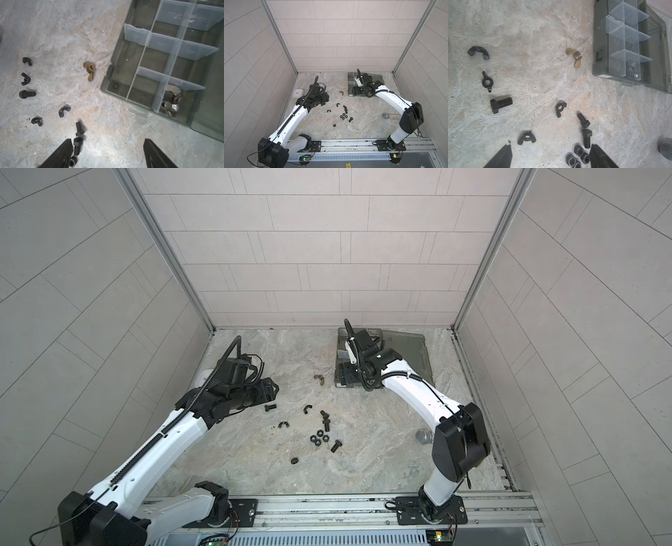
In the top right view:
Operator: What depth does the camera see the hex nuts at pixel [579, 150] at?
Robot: 30.6 cm.
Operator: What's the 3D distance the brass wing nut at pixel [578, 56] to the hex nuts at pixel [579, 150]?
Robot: 22.5 cm.
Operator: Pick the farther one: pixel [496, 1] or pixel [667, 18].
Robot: Pixel [667, 18].
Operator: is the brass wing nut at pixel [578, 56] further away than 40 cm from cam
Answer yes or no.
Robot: No.
